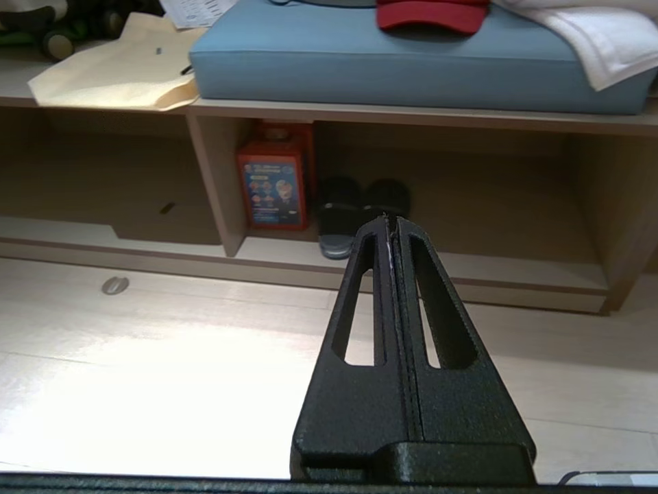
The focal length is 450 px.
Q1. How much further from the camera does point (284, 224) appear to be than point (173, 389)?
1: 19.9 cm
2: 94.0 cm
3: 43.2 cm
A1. 1

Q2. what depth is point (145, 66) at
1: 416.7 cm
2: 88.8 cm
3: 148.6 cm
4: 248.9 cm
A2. 2

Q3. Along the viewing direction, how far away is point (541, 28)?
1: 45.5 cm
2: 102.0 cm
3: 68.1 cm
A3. 3

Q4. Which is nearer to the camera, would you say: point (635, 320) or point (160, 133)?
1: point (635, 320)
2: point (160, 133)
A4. 1

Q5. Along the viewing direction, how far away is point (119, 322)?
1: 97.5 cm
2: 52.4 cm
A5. 1

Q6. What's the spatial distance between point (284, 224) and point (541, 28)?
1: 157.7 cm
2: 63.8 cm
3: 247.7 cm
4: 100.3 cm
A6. 2

